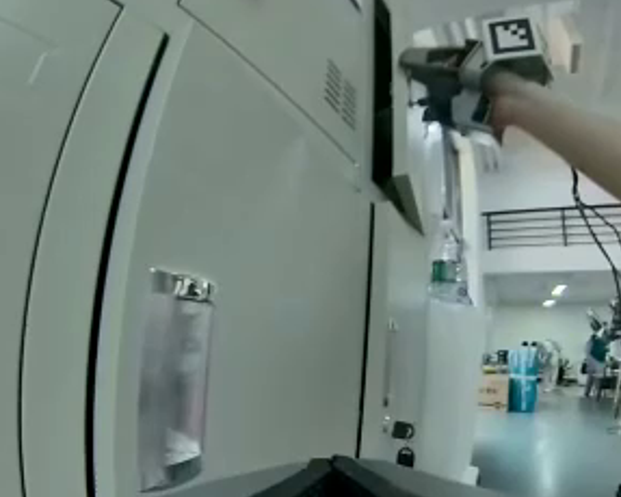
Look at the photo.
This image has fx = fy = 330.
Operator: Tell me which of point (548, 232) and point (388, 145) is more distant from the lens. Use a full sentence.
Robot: In this photo, of point (548, 232) and point (388, 145), the more distant one is point (548, 232).
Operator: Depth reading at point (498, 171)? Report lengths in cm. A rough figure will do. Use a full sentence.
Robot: From the viewpoint of this photo, point (498, 171) is 559 centimetres away.
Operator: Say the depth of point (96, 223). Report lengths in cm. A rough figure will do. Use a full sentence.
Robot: Point (96, 223) appears at a camera distance of 14 centimetres.
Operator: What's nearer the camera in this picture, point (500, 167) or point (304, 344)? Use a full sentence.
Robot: Comparing how far point (500, 167) and point (304, 344) are from the camera, the nearer is point (304, 344).
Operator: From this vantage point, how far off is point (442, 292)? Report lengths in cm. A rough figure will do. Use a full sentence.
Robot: From the viewpoint of this photo, point (442, 292) is 77 centimetres away.
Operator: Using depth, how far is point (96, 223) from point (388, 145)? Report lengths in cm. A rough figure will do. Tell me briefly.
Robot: Straight-line distance, point (96, 223) to point (388, 145): 43 centimetres.
